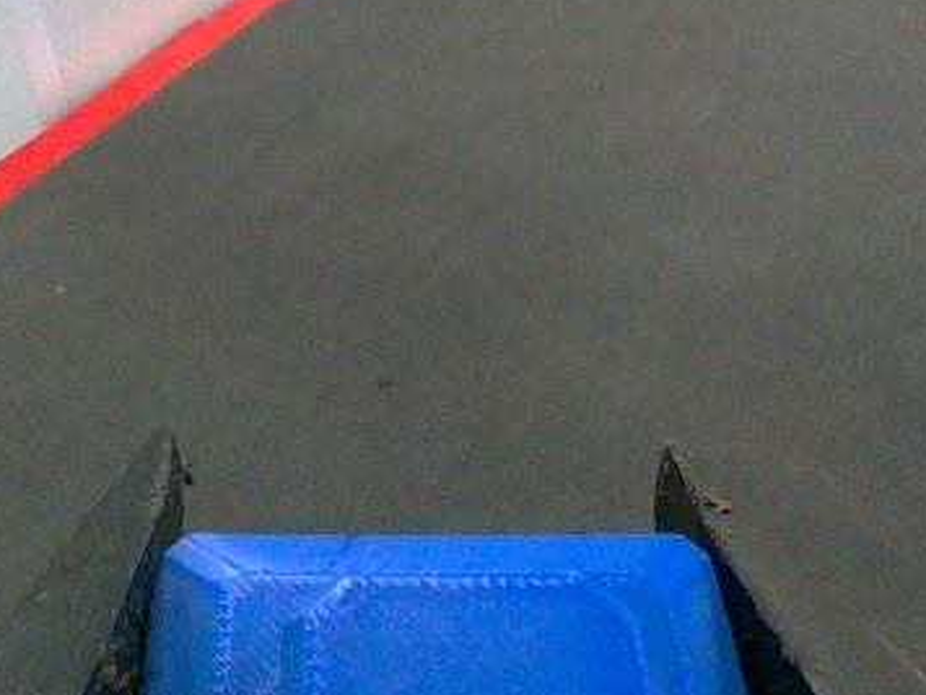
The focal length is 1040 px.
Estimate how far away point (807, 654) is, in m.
0.067
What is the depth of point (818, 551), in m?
0.359
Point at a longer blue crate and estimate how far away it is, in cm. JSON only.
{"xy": [382, 683], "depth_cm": 6.8}
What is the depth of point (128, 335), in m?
0.492
